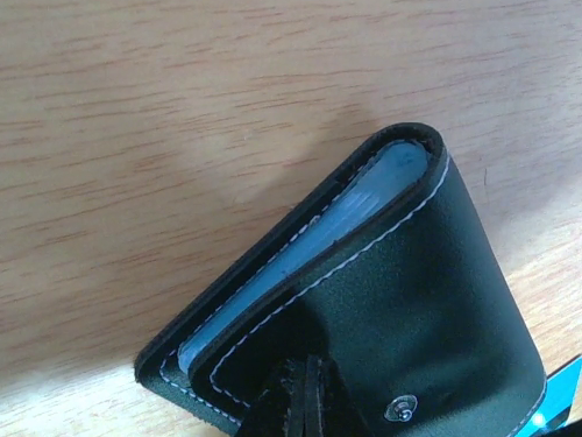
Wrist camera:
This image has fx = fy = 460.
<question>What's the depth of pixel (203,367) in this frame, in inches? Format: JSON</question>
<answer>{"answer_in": 3}</answer>
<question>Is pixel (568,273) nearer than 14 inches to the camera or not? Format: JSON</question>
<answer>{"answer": true}</answer>
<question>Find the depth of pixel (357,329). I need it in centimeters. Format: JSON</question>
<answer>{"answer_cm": 9}</answer>
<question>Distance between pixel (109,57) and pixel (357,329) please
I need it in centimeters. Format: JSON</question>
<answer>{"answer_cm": 7}</answer>
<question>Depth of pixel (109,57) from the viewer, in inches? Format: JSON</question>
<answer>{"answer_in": 3}</answer>
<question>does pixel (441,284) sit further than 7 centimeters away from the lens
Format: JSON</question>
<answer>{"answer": true}</answer>
